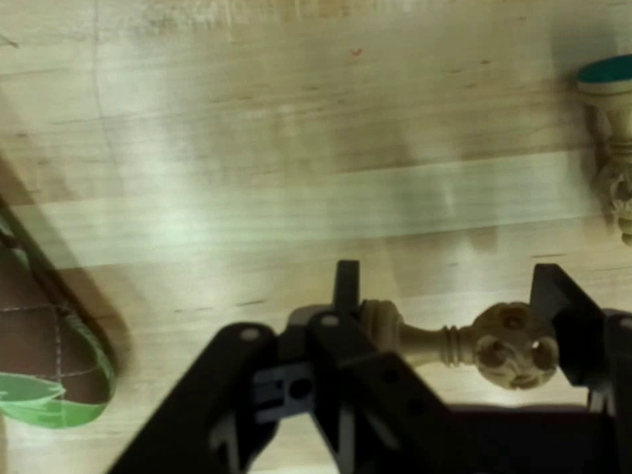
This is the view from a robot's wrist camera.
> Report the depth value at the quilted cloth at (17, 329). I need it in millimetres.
178 millimetres.
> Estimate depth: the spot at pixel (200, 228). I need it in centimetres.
19.0 centimetres.
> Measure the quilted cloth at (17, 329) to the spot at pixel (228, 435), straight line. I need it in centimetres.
12.2 centimetres.
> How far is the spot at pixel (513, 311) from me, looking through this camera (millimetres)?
139 millimetres.
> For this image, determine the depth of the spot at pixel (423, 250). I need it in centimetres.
18.9 centimetres.
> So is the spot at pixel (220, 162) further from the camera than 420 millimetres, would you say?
No.
